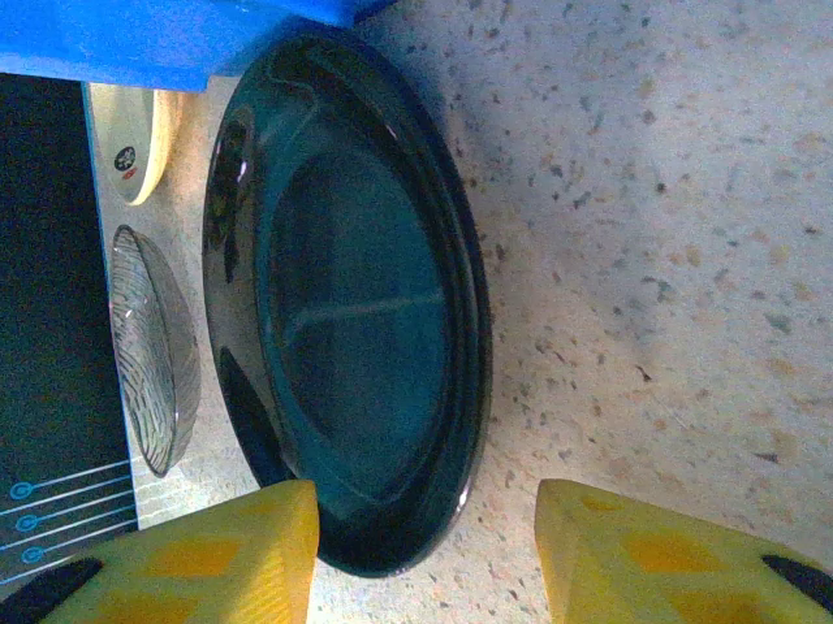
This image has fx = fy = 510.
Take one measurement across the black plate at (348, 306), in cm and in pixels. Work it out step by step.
Actual size ≈ 13.7 cm
Edge pixels: (312, 28), (381, 575)
Size in the image = √((381 - 312)² + (575 - 28)²) = 551 px
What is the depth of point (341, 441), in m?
0.159
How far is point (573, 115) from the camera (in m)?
0.093
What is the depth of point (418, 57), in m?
0.122
